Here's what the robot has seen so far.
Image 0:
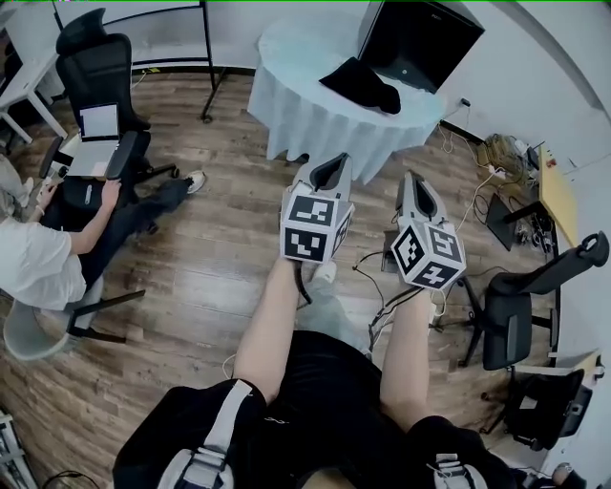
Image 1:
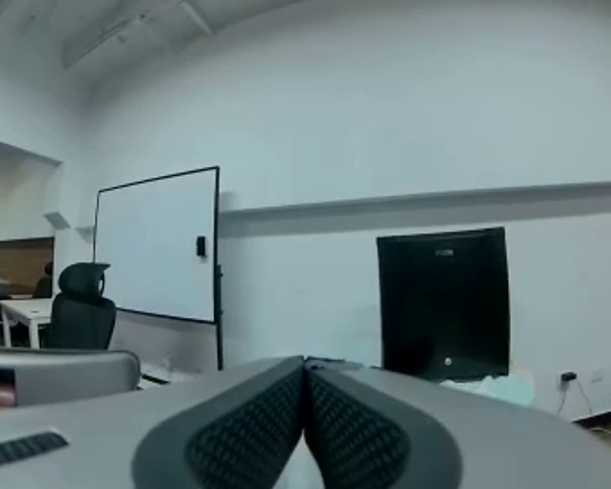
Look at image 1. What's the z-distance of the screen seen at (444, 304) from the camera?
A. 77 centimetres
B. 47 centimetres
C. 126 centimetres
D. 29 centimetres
A

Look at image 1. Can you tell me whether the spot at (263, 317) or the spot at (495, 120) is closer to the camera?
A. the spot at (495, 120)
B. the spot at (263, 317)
A

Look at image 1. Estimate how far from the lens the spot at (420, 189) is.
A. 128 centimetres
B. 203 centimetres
A

